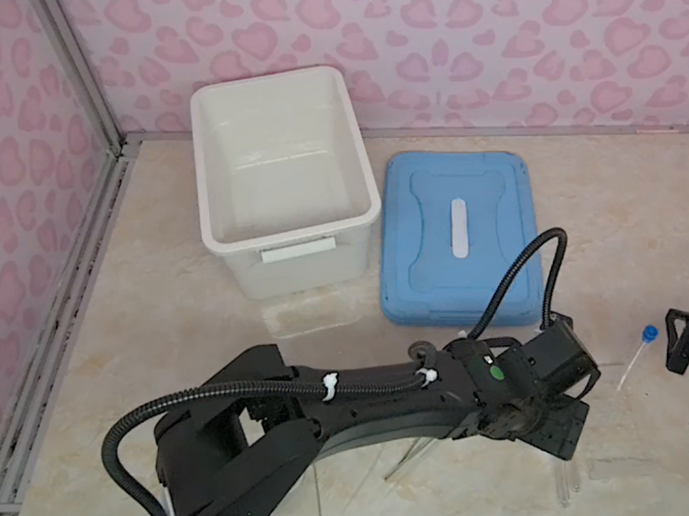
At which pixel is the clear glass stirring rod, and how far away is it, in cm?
(371, 467), 86.3 cm
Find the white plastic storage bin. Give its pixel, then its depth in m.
(285, 187), 1.154 m
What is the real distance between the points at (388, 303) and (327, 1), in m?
0.475
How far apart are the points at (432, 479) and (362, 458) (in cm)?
9.2
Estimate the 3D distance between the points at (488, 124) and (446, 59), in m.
0.170
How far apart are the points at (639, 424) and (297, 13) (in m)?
0.778
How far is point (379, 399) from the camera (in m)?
0.530
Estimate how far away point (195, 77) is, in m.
1.164
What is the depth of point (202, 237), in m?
0.880
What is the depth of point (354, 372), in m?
0.539
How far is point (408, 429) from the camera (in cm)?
56.7
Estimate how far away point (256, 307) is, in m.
1.011
